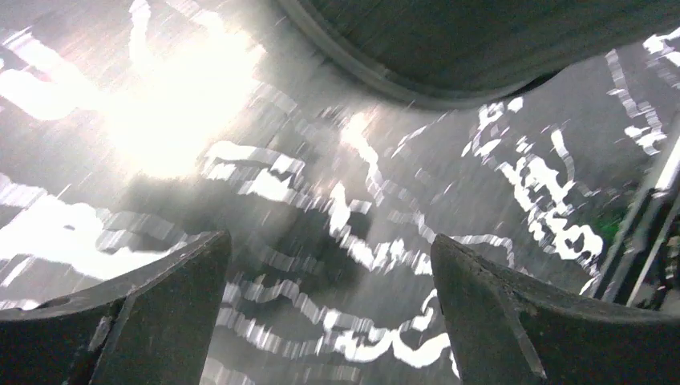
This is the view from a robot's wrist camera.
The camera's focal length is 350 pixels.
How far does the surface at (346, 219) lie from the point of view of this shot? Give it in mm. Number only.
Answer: 184
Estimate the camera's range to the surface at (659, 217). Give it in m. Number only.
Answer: 0.255
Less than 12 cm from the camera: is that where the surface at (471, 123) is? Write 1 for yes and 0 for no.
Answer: 0
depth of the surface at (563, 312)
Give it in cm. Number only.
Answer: 6.4
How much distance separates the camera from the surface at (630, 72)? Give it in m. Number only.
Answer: 0.239
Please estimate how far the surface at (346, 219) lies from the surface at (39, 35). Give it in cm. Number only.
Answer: 15.3
